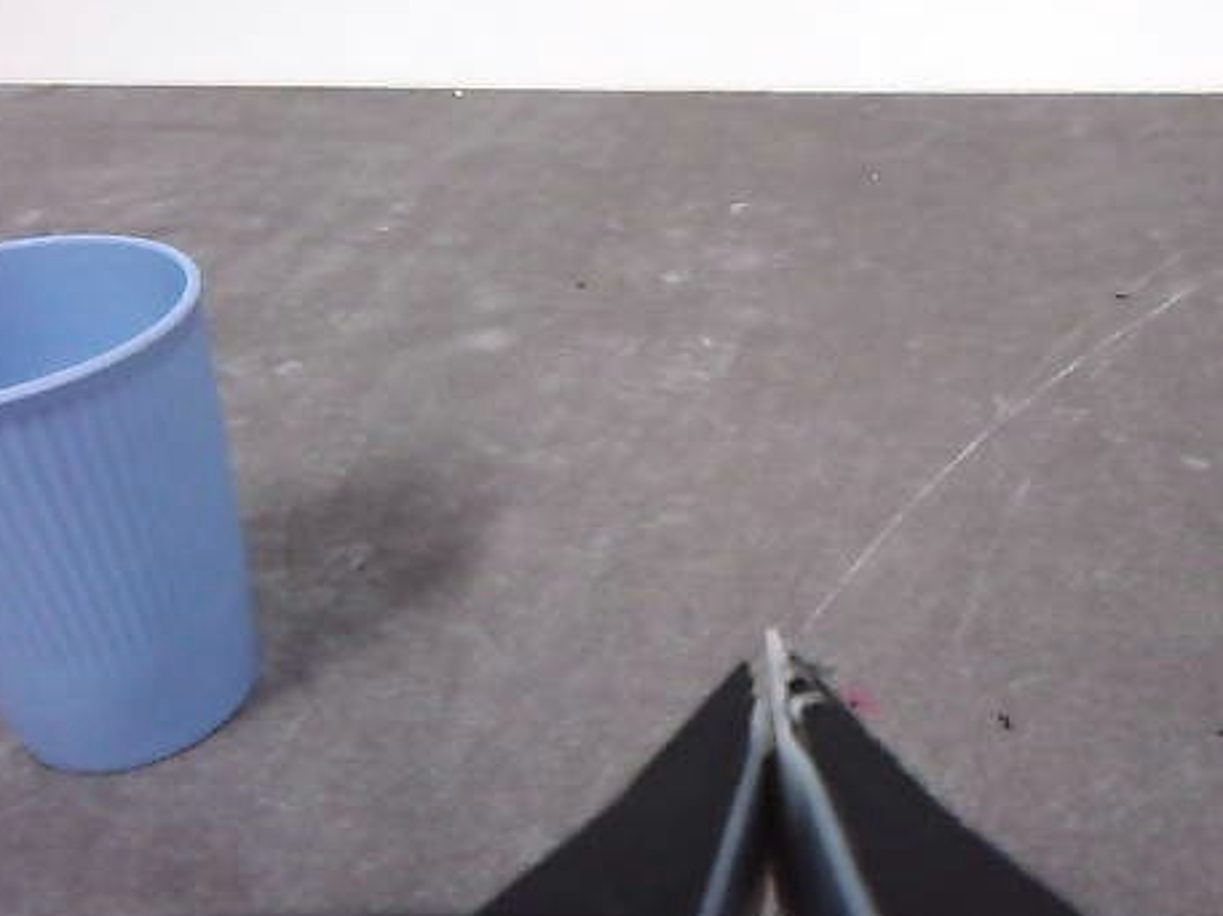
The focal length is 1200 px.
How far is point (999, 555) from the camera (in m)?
0.35
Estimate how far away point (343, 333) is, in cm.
47.3
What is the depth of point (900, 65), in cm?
70.8
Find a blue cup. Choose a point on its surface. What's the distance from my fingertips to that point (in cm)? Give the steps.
Where the fingertips would meet: pixel (772, 692), depth: about 13.4 cm
Blue cup: pixel (70, 555), depth: about 24.6 cm
Ahead = object depth - fingertip depth = 24.6 - 13.4 = 11.2 cm
Right of the fingertips: about -14.2 cm
Down from the fingertips: about -0.6 cm
Total distance = sqrt(ahead^2 + right^2 + down^2) = sqrt(11.2^2 + (-14.2)^2 + (-0.6)^2) = 18.1 cm
